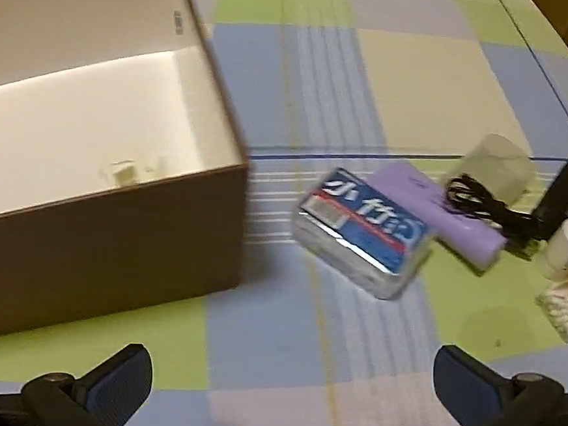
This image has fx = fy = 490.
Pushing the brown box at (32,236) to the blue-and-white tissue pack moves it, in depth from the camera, farther
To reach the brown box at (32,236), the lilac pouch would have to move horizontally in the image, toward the left.
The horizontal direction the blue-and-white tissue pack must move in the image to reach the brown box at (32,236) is left.
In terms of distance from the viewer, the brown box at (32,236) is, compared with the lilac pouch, closer.
